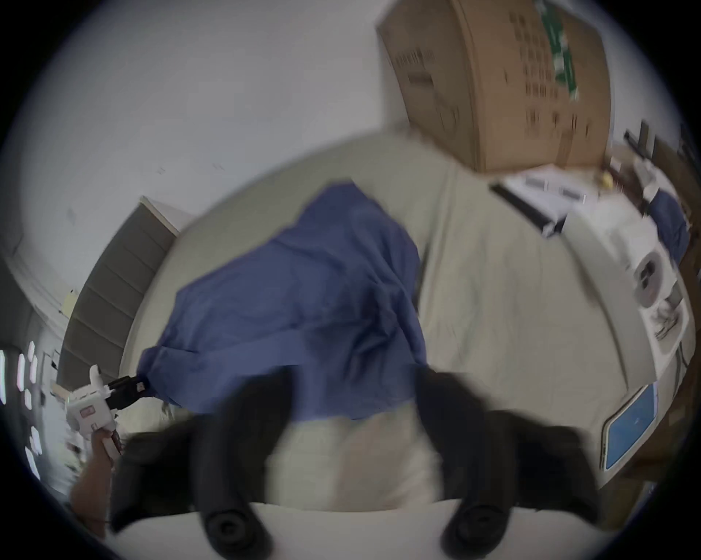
> camera to the point at (451, 113) distance pls
(Unit: cm) Leave out the unit.
35
> which one is more distant the point at (307, 263) or the point at (392, 275)
point at (307, 263)
> In this image, which is closer: the point at (430, 348) or the point at (325, 145)?
point at (430, 348)
> What's the distance from my viewpoint to the point at (171, 298) (cm)? Leave out the unit.
54
